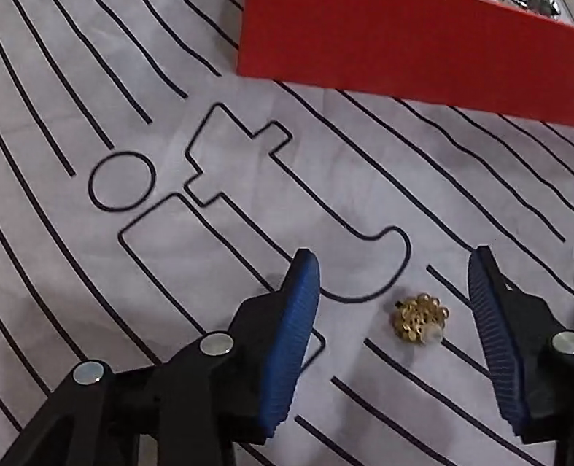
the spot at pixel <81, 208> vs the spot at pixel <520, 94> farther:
the spot at pixel <520, 94>
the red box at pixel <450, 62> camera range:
17 centimeters
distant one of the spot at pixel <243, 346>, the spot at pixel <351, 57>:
the spot at pixel <351, 57>
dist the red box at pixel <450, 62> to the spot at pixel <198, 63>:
11 centimeters
